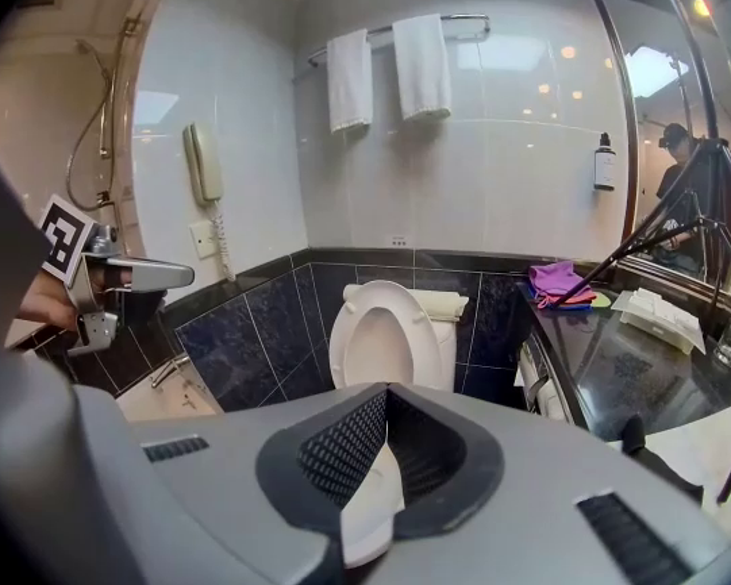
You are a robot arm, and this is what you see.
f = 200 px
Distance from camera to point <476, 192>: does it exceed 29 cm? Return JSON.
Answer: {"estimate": true}
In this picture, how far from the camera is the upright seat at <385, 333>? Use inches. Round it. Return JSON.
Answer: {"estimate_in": 23}
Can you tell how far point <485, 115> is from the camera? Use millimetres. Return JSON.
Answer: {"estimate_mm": 402}
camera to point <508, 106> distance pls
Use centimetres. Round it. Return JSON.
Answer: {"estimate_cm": 36}
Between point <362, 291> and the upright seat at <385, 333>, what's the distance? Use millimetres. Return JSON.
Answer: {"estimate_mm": 141}
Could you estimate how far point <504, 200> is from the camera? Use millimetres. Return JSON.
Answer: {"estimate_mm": 483}
